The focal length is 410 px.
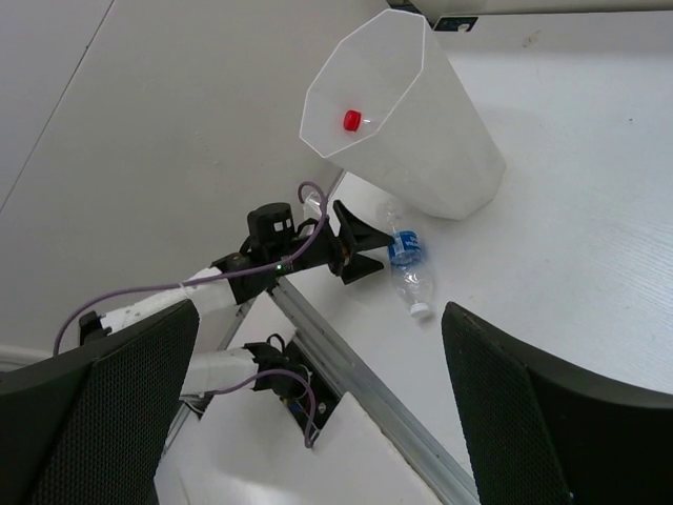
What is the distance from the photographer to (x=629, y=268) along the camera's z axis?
19.99 inches

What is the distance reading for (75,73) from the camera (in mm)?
668

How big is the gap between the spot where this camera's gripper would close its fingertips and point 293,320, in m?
0.794

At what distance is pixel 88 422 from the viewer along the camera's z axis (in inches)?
3.31

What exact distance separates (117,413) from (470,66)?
0.885 meters

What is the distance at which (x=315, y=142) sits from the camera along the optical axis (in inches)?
23.23

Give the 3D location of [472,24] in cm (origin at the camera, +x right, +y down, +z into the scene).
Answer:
(28.1, -48.4, 84.3)

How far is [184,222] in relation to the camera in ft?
2.901

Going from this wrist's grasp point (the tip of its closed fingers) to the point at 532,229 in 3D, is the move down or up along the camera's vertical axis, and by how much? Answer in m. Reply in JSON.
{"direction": "up", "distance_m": 0.060}

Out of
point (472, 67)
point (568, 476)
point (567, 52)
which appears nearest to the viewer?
point (568, 476)

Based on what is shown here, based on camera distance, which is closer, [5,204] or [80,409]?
[80,409]

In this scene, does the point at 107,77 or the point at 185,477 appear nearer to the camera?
the point at 107,77

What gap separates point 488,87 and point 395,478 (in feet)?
2.276

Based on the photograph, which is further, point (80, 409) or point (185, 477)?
point (185, 477)

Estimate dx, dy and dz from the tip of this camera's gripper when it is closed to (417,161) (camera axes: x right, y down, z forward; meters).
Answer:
(0.114, -0.145, 0.395)

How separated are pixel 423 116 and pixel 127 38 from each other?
1.742 ft

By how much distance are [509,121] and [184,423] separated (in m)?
1.047

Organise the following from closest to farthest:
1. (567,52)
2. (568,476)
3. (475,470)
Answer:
(568,476) → (475,470) → (567,52)

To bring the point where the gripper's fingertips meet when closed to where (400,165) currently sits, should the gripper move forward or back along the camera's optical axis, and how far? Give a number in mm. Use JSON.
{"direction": "forward", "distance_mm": 395}

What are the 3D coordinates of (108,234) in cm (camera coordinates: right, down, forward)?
(-44.9, -4.9, 80.5)

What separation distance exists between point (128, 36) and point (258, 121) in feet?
0.910

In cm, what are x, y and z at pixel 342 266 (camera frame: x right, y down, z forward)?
(0.9, 1.3, 71.1)

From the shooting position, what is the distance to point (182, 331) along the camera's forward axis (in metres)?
0.134

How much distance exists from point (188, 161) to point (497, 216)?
1.966 feet

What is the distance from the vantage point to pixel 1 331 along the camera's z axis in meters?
0.773

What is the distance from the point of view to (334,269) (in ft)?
2.398

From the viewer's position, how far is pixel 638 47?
1.929 ft
